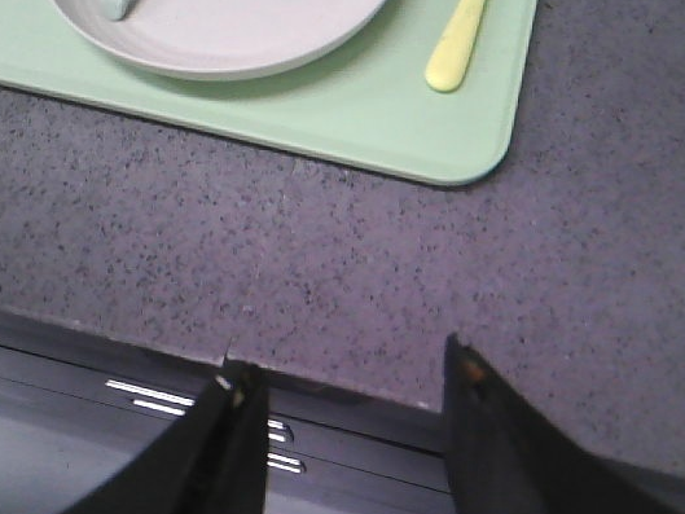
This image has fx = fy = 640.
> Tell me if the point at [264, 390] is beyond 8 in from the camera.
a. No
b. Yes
a
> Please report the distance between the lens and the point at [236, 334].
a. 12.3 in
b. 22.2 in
a
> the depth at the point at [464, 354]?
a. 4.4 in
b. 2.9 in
a
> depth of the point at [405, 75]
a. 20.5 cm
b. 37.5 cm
b
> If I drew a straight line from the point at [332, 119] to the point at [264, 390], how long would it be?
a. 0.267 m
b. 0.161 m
a
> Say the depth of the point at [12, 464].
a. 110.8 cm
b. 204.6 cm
a
